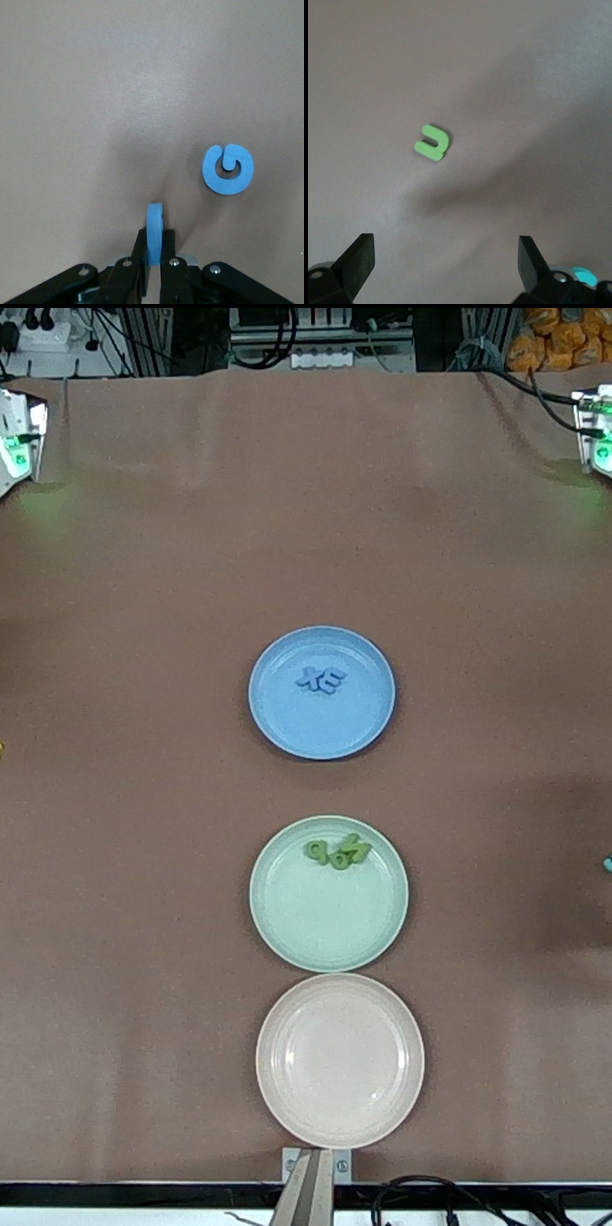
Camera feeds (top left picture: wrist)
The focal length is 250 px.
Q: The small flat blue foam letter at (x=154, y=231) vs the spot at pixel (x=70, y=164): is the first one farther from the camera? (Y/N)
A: N
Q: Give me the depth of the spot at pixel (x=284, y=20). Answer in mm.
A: Looks like 145 mm.
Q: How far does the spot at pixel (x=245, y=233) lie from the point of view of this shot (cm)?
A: About 15.2 cm.
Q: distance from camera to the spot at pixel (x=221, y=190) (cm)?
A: Roughly 14.7 cm from the viewpoint.
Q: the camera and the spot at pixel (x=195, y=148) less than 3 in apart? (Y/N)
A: N
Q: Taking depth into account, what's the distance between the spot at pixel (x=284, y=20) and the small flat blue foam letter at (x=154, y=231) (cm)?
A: Around 15.1 cm, point to point.
